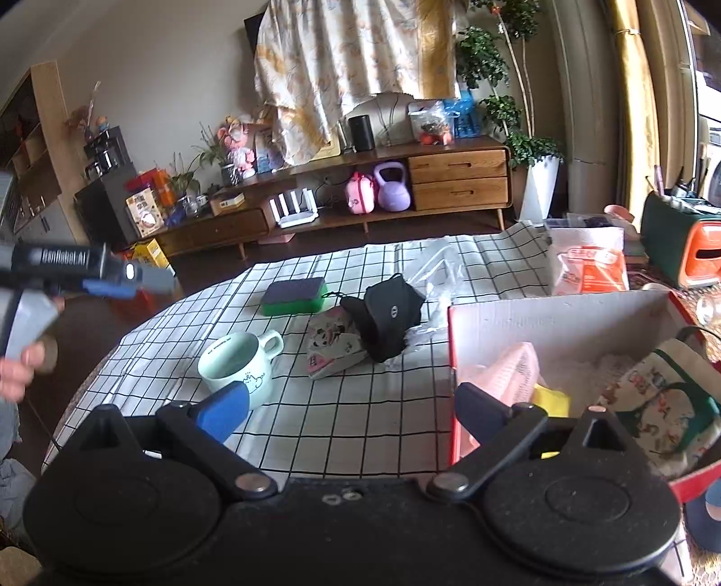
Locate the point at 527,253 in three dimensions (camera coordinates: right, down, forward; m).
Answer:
(0.323, -0.100, 0.560)

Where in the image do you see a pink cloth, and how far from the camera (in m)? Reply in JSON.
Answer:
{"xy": [509, 365], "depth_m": 0.243}

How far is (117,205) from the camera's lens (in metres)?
1.946

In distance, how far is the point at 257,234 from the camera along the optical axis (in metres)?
1.949

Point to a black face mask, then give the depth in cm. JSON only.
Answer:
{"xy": [387, 315], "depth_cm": 37.5}

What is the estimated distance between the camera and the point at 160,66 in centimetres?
159.5

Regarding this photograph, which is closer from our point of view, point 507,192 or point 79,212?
point 507,192

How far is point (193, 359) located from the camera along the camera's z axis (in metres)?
0.524

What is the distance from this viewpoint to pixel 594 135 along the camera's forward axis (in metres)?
1.195

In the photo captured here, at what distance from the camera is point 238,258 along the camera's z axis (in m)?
2.116

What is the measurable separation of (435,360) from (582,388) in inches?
7.48

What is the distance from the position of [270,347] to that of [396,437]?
0.695ft

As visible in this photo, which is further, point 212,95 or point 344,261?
point 212,95

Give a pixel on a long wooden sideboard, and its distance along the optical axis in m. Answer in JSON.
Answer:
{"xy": [405, 189], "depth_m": 1.679}

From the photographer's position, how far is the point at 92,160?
194.9cm

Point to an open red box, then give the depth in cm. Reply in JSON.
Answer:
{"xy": [540, 315], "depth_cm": 31.5}

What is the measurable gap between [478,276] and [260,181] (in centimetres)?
158.2

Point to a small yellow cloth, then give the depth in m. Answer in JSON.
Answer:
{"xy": [552, 399], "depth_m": 0.265}

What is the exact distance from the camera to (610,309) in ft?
0.951

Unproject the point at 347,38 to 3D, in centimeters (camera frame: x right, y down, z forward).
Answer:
(-3.4, -144.8, 138.1)

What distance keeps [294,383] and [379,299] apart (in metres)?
0.166

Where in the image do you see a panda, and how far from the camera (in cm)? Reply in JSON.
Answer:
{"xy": [329, 347], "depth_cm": 46.2}

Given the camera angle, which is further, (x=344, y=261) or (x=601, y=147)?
(x=601, y=147)
